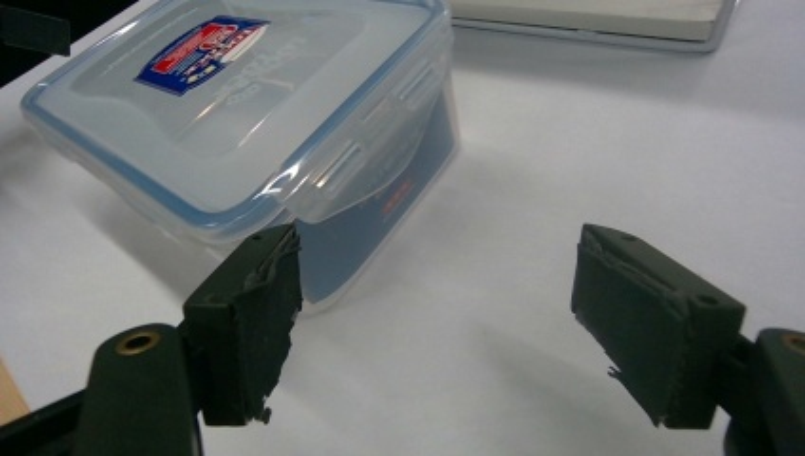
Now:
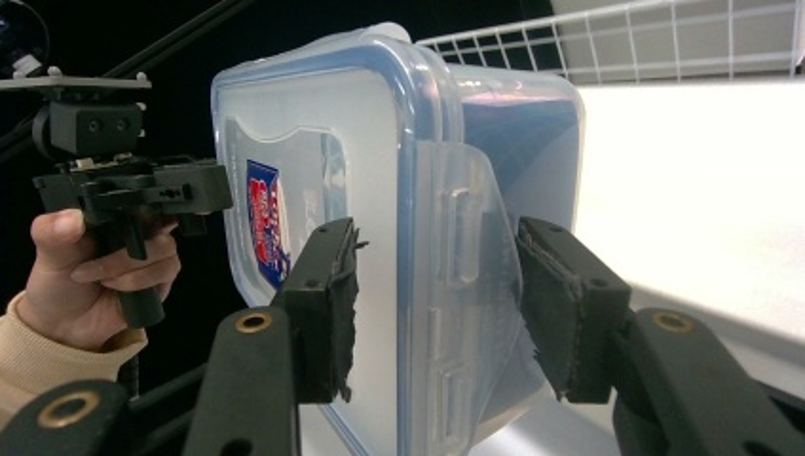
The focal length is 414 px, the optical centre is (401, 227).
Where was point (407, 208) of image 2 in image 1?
moved
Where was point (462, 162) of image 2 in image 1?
moved
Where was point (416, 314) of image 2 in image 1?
moved
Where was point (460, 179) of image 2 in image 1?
moved
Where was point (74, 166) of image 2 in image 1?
out of view
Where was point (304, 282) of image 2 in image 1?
on the gripper
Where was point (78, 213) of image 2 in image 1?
out of view
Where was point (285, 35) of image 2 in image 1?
out of view
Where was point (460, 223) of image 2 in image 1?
moved
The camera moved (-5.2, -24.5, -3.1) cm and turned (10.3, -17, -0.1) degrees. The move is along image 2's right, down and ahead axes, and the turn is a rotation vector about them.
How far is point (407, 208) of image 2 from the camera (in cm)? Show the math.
In image 1: it moved, so can't triangulate
Depth by eye ≈ 8.3 cm
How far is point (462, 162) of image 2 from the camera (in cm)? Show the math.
In image 1: it moved, so can't triangulate
Depth by eye ≈ 8.4 cm
